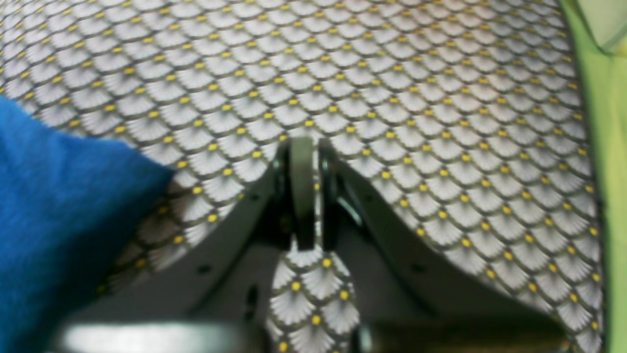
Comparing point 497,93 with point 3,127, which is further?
point 497,93

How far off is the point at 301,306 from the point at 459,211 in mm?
152

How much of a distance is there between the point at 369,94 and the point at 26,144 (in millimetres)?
275

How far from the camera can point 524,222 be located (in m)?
0.232

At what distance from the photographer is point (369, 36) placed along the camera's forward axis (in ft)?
0.941

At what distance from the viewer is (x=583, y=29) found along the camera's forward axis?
327 millimetres

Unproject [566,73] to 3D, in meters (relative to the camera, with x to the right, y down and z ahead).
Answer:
(0.283, -0.117, 0.298)

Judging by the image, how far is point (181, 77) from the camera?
0.248 m

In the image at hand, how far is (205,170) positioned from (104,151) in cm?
7.0

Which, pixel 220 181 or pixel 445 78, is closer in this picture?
pixel 220 181

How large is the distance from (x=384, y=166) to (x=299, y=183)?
0.155 metres

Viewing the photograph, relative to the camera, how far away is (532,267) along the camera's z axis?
218mm

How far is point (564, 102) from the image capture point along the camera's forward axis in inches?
11.14

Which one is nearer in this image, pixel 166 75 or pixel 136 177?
pixel 136 177

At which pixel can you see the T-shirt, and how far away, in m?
(63, 206), 0.178 m

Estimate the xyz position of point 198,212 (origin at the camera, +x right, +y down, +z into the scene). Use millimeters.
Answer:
(-91, 27, 210)

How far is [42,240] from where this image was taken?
171 mm

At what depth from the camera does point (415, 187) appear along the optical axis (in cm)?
23.1
